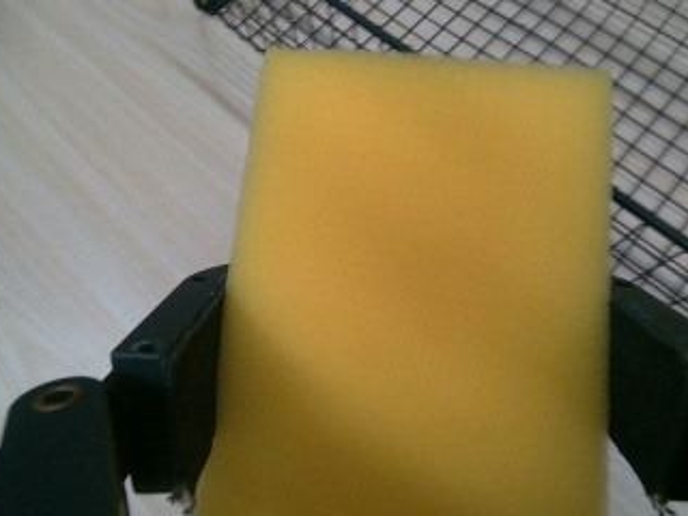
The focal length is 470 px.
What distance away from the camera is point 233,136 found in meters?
0.244

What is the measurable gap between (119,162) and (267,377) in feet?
0.677

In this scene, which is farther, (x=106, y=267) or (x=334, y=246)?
(x=106, y=267)

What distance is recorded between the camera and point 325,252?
0.271ft

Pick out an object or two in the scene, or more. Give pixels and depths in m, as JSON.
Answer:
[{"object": "yellow sponge", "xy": [418, 291], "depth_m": 0.081}]

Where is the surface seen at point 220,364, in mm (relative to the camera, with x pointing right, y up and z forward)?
(-22, -19, 83)

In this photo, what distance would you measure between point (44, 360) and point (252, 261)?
185mm

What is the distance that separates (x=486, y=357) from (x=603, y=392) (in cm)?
2.1

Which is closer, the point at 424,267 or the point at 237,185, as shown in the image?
the point at 424,267

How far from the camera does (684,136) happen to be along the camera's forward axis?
0.722 ft

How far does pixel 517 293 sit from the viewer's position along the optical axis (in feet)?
0.262

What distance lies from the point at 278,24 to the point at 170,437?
0.254 metres

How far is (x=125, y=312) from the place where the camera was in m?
0.219

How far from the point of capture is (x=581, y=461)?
0.077 metres

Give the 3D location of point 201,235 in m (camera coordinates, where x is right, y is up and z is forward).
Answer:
(-0.069, 0.011, 0.228)

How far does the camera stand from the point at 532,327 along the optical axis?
7.9 cm

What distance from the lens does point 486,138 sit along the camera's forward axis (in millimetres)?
83

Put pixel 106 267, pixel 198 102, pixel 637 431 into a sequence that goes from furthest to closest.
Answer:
pixel 198 102 → pixel 106 267 → pixel 637 431
